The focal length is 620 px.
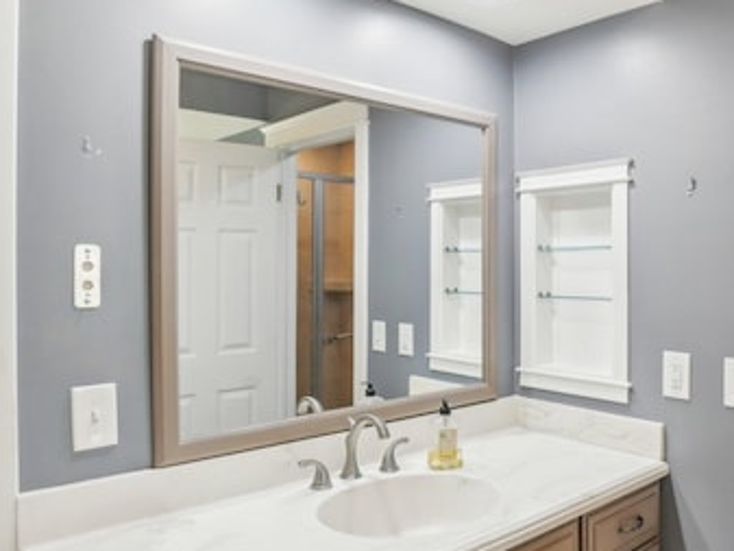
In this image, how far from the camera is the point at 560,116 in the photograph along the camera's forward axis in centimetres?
199

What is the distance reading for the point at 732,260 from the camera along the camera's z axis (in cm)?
153

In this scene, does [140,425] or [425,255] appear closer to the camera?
[140,425]

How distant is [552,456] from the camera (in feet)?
5.83

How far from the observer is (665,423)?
1.71m

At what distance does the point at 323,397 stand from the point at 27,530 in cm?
69

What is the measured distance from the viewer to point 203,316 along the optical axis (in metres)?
1.55

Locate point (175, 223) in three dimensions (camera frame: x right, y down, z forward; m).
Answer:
(-0.41, -0.12, 1.49)

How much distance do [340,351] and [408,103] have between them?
30.4 inches

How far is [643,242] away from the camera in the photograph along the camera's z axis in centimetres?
176

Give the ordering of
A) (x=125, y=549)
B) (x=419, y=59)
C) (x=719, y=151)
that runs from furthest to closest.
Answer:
(x=419, y=59) > (x=719, y=151) > (x=125, y=549)

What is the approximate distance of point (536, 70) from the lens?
81.6 inches

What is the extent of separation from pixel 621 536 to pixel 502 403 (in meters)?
0.62

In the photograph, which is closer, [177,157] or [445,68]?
[177,157]

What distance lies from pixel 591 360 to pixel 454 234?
624 mm

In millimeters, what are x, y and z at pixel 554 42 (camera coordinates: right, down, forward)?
(645, -797, 2012)

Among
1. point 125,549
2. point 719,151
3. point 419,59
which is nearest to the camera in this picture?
point 125,549

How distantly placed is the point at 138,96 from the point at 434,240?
97 centimetres

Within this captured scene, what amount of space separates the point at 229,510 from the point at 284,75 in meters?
1.05

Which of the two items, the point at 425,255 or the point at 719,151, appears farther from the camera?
the point at 425,255

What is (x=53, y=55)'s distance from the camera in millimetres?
1370

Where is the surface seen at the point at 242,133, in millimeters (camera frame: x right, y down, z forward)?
(-295, -357, 1623)

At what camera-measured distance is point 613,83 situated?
6.01 ft
